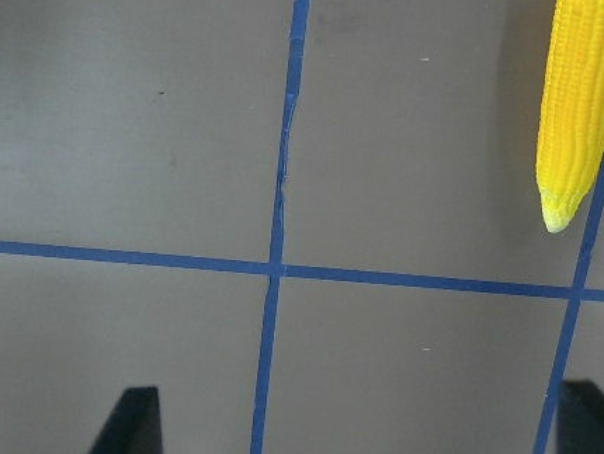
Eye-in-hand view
The corn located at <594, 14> is on the left or the right of the end effector?
A) left
B) right
B

how about the corn, up or down from the gripper axis in the gripper cam?
A) up
B) down
A

60 centimeters forward along the gripper axis — would that still leave it short of the corn?
A) Yes
B) No
B

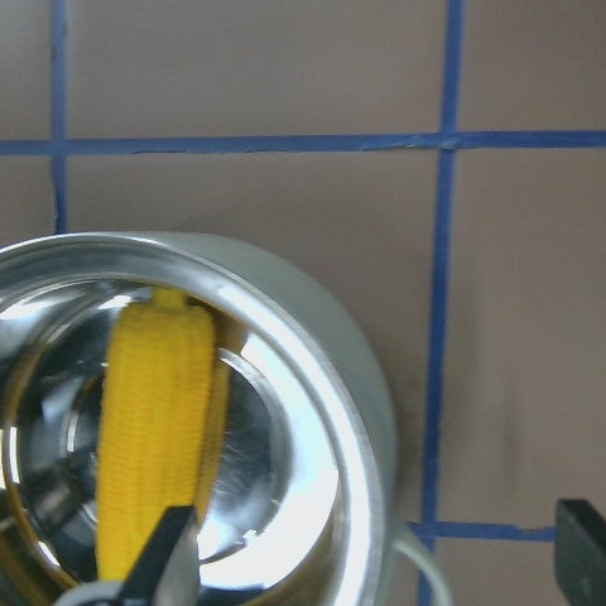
The corn is on the left or the right of the end effector?
A) left
B) right
A

20 centimeters forward along the gripper axis — would that still leave it short of the corn?
A) No
B) Yes
A

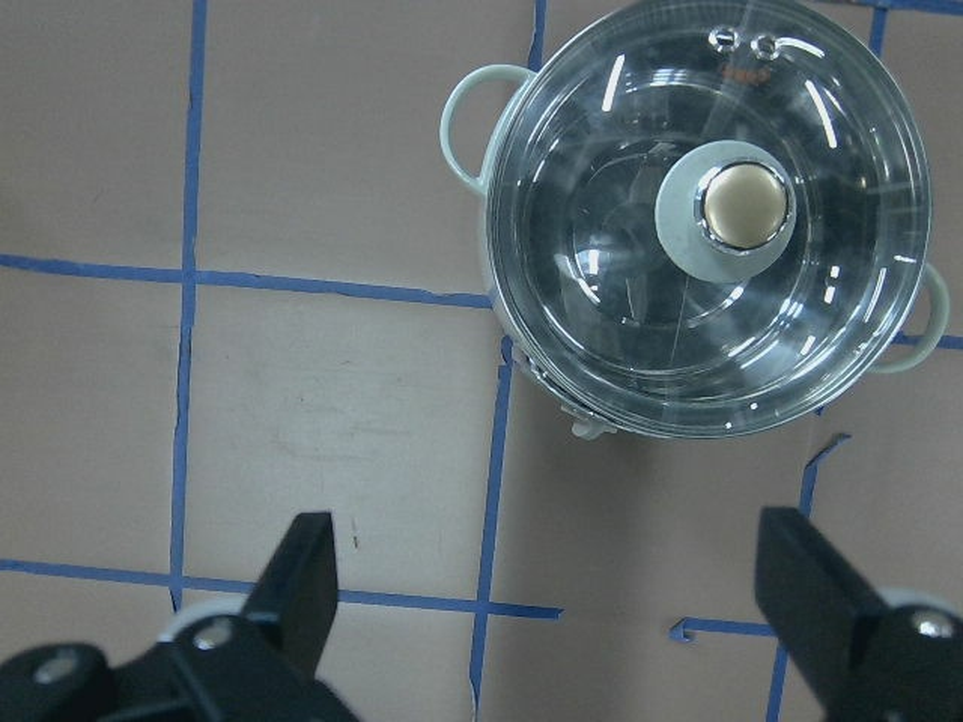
The lid knob located at <747, 199> is on the left or the right of the end effector?
A) right
B) left
A

10 centimeters forward along the gripper axis — would that still leave it short of the lid knob located at <747, 199>?
A) Yes
B) No
A

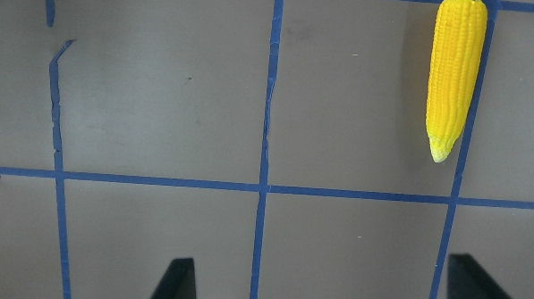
The corn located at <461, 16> is on the left or the right of the end effector?
A) right
B) left
A

58 centimeters forward along the gripper axis — would that still leave it short of the corn?
A) No
B) Yes
A

